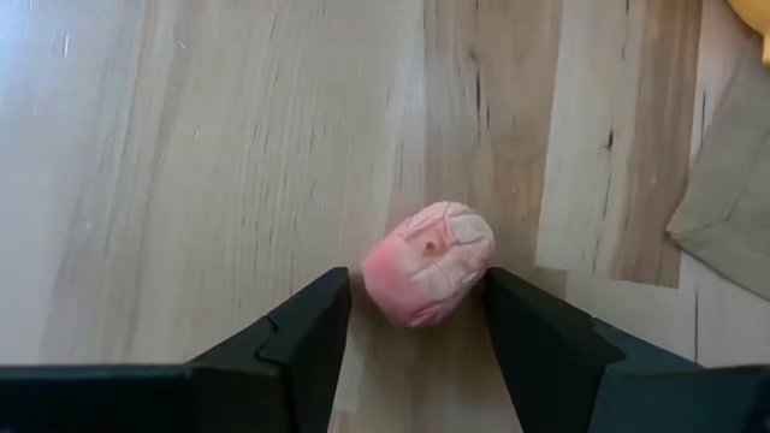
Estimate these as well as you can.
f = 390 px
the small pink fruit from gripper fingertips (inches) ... 0.6
